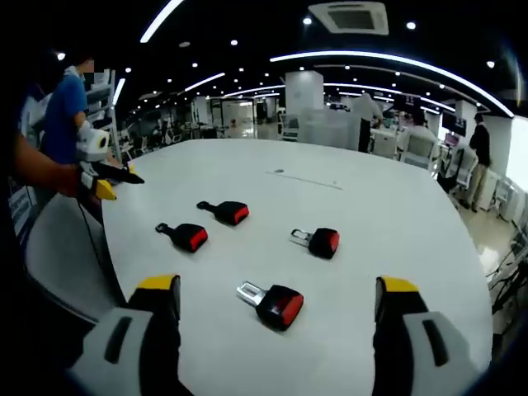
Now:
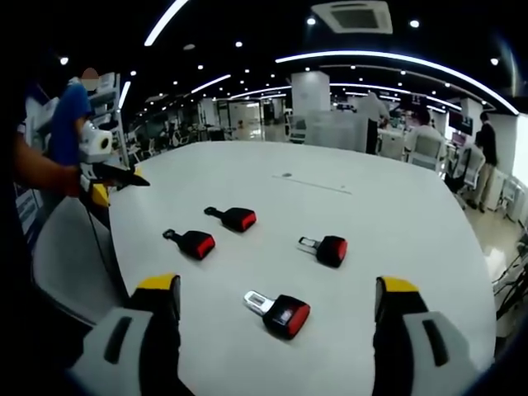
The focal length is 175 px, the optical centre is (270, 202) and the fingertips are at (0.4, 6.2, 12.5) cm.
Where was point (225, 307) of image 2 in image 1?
[218, 299]
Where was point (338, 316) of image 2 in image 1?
[332, 307]
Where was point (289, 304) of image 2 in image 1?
[283, 295]
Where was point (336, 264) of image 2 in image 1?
[328, 255]
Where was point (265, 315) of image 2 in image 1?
[258, 306]
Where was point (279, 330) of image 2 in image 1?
[273, 321]
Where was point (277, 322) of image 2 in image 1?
[271, 313]
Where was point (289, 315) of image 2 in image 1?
[282, 305]
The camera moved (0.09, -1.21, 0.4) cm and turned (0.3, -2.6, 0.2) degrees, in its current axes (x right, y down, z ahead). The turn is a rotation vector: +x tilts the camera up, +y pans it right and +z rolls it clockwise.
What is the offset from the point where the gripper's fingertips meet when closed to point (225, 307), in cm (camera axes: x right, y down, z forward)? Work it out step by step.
Match in image 1: (218, 299)
Lens distortion: too large to triangulate
Estimated depth ≈ 21.3 cm
Right of the camera ≈ -6.4 cm
Down from the camera ≈ 15.0 cm
Offset = (right, down, depth) − fingertips = (-6.4, 15.0, 21.3) − (0.4, 6.2, 12.5) = (-6.8, 8.8, 8.8) cm
Would closing now pinch that exact spot? no
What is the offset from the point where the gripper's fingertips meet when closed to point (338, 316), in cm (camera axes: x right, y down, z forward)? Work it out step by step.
Match in image 1: (332, 307)
Lens distortion: too large to triangulate
Estimated depth ≈ 18.8 cm
Right of the camera ≈ 9.3 cm
Down from the camera ≈ 15.5 cm
Offset = (right, down, depth) − fingertips = (9.3, 15.5, 18.8) − (0.4, 6.2, 12.5) = (8.9, 9.3, 6.3) cm
Would closing now pinch that exact spot? no
